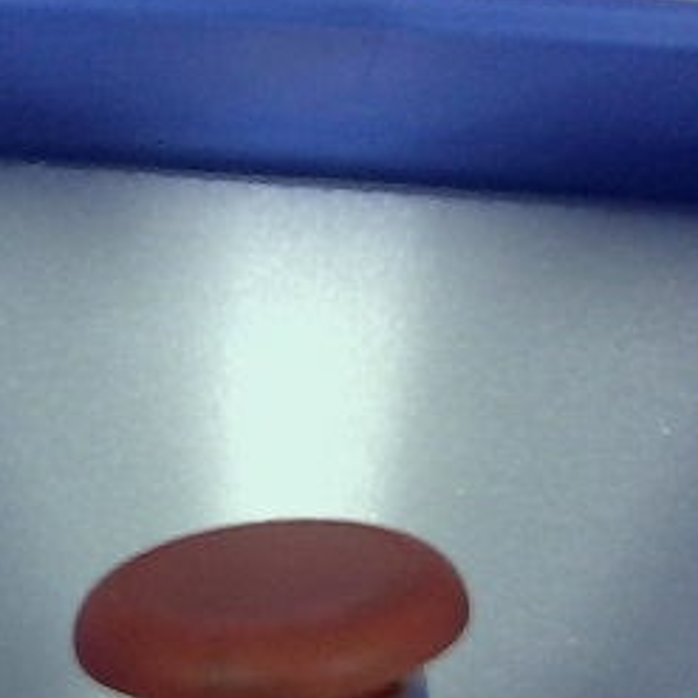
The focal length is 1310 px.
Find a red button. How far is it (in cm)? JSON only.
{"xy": [278, 628], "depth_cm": 13.2}
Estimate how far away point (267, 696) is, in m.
0.13
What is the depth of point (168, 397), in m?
0.19
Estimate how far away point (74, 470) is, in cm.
19.6
